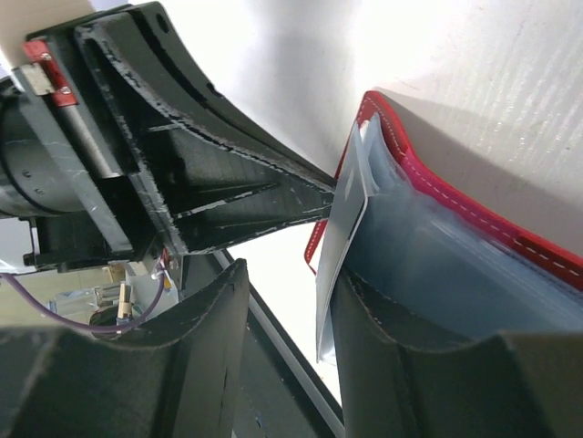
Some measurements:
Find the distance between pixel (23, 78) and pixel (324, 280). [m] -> 0.123m
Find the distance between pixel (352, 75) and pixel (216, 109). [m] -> 0.066m
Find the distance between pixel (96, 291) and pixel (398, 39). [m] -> 0.882m
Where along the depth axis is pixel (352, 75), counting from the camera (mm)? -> 166mm
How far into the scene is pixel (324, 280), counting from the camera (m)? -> 0.144m
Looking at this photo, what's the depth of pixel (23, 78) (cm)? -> 10.8cm
